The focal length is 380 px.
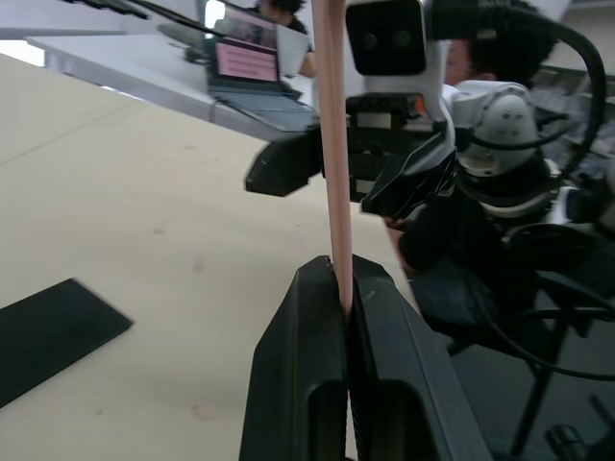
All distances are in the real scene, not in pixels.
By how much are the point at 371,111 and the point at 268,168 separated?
0.229 feet

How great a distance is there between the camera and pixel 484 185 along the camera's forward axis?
0.315m

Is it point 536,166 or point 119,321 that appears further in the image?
point 536,166

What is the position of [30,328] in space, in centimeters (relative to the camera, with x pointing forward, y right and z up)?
(20.4, -14.8, -5.2)

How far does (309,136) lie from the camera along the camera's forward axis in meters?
0.219

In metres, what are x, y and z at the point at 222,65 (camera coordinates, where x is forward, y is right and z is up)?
(0.936, -0.202, 0.414)

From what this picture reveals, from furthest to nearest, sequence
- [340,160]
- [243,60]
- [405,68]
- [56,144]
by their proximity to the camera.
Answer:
[243,60] > [56,144] > [405,68] > [340,160]

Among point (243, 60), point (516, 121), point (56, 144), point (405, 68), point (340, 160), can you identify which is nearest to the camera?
point (340, 160)

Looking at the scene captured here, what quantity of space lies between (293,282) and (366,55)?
0.573 ft

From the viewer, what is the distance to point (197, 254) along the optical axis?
1.039ft

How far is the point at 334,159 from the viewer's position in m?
0.061

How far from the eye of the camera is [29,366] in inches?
7.37

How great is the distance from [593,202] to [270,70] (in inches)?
37.16

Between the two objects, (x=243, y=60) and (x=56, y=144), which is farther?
(x=243, y=60)

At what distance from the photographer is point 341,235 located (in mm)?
68

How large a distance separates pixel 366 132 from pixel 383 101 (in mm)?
19

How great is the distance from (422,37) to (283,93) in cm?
99.4

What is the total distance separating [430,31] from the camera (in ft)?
0.625

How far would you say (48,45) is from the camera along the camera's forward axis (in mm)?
888

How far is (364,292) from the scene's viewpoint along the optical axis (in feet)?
0.237

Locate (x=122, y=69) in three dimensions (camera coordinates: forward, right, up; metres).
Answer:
(0.874, -0.421, 0.378)

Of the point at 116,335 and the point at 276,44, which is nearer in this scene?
the point at 116,335

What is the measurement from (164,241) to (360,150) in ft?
0.613
